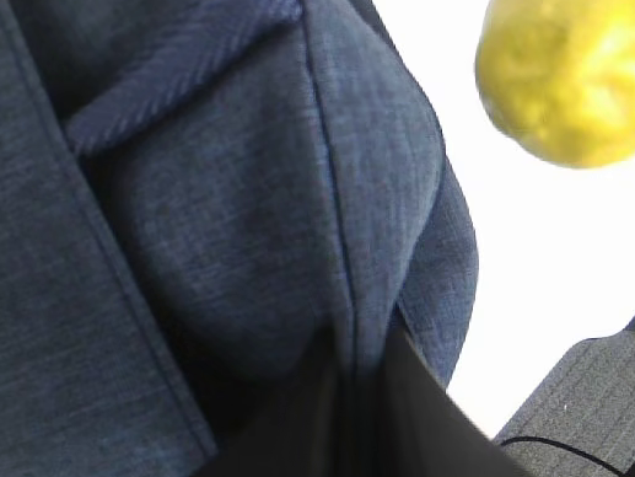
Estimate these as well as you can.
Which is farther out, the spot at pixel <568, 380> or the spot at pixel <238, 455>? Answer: The spot at pixel <568, 380>
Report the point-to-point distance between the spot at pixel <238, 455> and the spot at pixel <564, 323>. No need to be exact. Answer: 16 inches
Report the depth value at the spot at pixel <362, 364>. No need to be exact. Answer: 4 inches
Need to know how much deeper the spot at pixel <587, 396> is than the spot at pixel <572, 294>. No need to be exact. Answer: 39 inches
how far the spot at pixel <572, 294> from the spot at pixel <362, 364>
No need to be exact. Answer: 15 inches
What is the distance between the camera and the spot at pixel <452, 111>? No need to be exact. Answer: 16 inches
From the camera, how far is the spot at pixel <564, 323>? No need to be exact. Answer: 17 inches
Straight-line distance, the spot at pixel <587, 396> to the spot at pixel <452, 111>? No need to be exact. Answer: 49 inches
